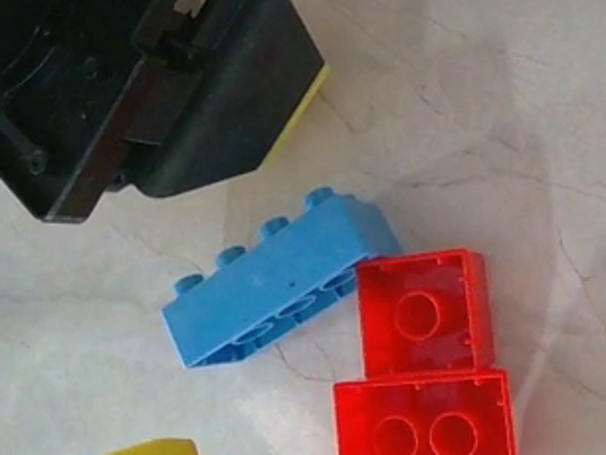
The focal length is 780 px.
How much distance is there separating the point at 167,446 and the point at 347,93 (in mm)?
170

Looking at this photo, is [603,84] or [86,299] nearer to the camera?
[603,84]

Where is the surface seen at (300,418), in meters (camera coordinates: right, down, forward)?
(0.000, 0.058, 0.242)

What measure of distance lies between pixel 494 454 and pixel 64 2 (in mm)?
144

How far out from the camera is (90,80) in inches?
6.34

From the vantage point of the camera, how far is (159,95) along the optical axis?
166 millimetres

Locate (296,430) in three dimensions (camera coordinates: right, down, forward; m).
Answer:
(-0.001, 0.061, 0.242)

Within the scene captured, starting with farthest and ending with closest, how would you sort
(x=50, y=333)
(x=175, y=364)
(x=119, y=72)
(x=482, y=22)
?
(x=50, y=333)
(x=175, y=364)
(x=482, y=22)
(x=119, y=72)

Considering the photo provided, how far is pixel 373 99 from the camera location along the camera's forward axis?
0.240 meters

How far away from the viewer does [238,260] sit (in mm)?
220

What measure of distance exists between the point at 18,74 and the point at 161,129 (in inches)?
1.20

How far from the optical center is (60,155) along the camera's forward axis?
0.540 ft

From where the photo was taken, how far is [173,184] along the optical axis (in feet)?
0.642

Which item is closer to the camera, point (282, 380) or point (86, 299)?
point (282, 380)

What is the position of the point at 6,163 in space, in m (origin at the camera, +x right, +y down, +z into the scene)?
(-0.062, -0.014, 0.172)

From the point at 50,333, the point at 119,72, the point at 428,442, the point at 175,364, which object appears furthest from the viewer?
the point at 50,333

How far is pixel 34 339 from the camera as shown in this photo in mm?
291

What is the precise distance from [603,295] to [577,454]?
0.141ft

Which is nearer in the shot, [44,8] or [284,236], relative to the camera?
[44,8]

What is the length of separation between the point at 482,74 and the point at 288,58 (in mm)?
64

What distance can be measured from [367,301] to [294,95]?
5.9 centimetres

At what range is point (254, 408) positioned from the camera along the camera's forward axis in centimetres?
24.9

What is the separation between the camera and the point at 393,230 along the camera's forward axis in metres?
0.234
